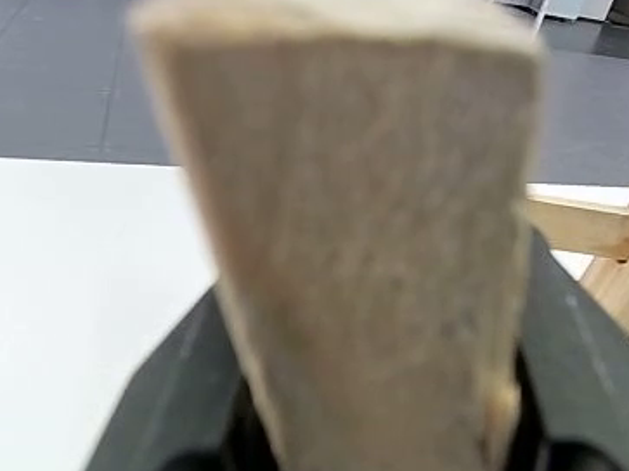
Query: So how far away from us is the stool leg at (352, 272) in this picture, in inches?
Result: Estimated at 2.1 inches.
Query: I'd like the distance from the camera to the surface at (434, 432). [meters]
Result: 0.061 meters or so.
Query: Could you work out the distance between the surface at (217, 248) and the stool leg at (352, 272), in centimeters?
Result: 1.4 centimeters
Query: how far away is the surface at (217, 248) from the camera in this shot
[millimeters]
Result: Maybe 55 millimeters.
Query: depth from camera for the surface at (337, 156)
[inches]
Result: Roughly 1.9 inches from the viewpoint.
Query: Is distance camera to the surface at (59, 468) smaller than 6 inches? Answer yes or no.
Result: No
